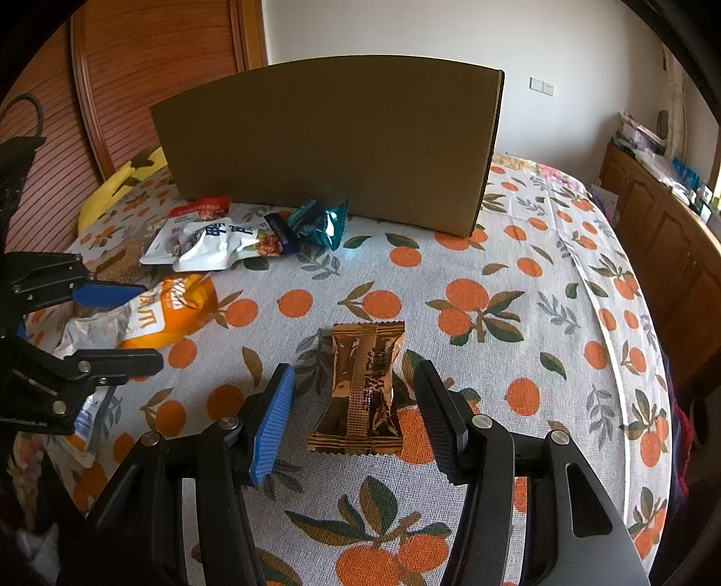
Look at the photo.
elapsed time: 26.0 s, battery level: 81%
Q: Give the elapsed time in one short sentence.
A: The elapsed time is 26.0 s.
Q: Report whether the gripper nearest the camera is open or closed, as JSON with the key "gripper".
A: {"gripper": "open"}
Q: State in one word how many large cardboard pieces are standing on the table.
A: One
Q: How far is point (395, 476) from where the picture was taken? Use inches.
A: The z-distance from the camera to point (395, 476) is 3.7 in.
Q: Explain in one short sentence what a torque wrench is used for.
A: A torque wrench is used to tighten bolts or nuts to a specific torque.
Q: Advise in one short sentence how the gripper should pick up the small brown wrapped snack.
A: Close the jaws gently on its sides so the contents are not crushed.
